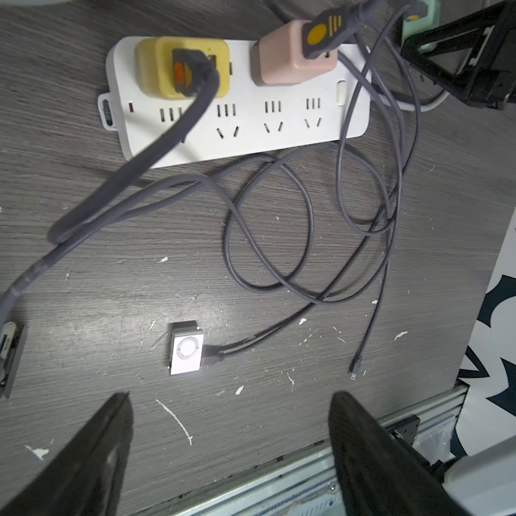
- How far do I need to slide sideways to line up with the pink charger at 283,59?
- right 3.6cm
- aim check on the white power strip at 250,130, tolerance 2.7cm
True or false?
- false
- tell me up or down in the wrist image to point at the yellow charger at 158,67
- up
